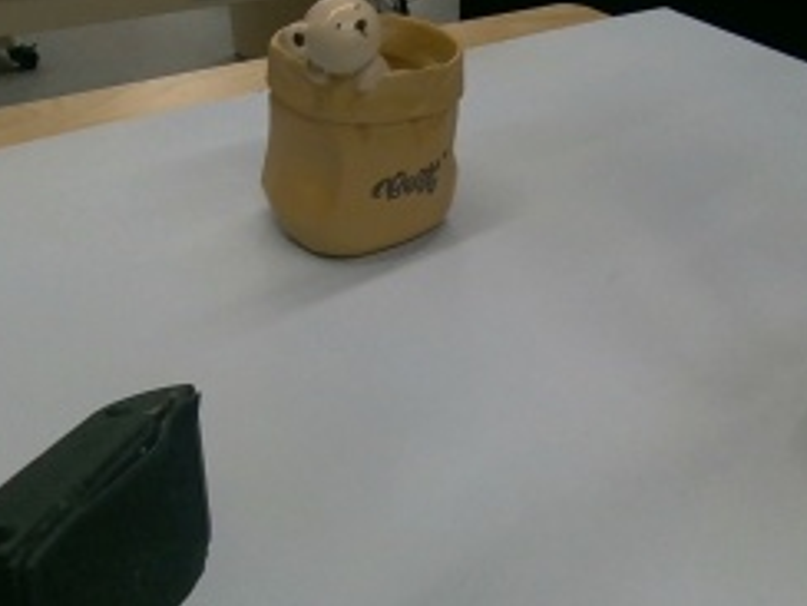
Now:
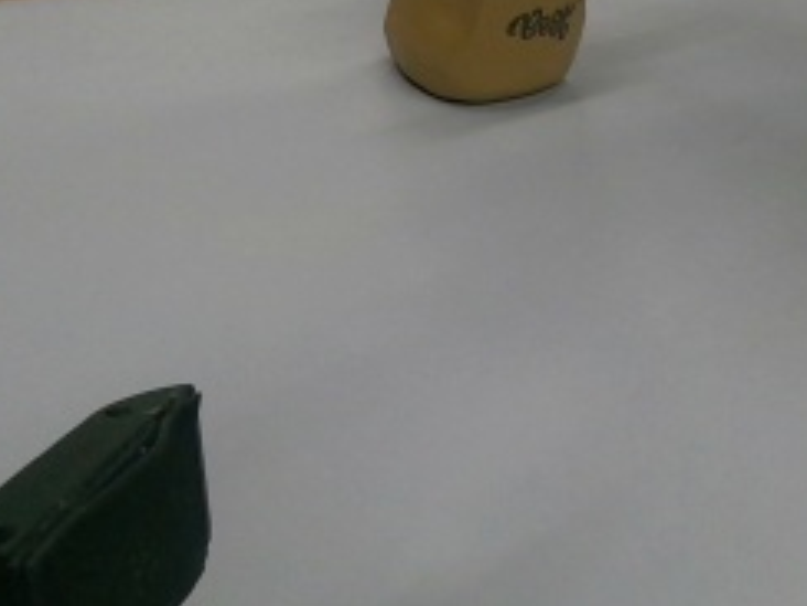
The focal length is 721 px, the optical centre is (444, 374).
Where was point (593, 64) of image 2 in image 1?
[476, 198]
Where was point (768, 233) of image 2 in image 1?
[629, 385]
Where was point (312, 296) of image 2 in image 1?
hidden
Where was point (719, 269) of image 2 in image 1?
[574, 434]
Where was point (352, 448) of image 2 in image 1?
out of view
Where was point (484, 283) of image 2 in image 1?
[337, 472]
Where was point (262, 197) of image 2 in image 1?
[125, 388]
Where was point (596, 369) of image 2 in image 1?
[438, 566]
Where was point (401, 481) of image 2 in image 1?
out of view
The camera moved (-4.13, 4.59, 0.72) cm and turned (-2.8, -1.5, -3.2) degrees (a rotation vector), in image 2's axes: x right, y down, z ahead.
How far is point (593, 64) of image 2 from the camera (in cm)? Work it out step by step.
Match in image 1: (476, 198)
Lens distortion: small
With the camera's turn undone = (476, 198) rotated by (2.8, 1.5, 3.2) degrees = (506, 163)
Shift in y = 163 - 64 = 99 px
Pixels from centre = 163 - 374 = -211 px
Depth = (focal length * move down - pixels from centre * move ahead) / shift = (721 * 4.59 - (-211) * 0.72) / 99 = (3309.39 - (-151.92)) / 99 = 3461.31 / 99 = 35.0 cm
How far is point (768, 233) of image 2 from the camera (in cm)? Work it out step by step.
Match in image 1: (629, 385)
Lens distortion: small
With the camera's turn undone = (629, 385) rotated by (2.8, 1.5, 3.2) degrees = (649, 361)
Shift in y = 361 - 233 = 128 px
Pixels from centre = 361 - 374 = -13 px
Depth = (focal length * move down - pixels from centre * move ahead) / shift = (721 * 4.59 - (-13) * 0.72) / 128 = (3309.39 - (-9.36)) / 128 = 3318.75 / 128 = 25.9 cm
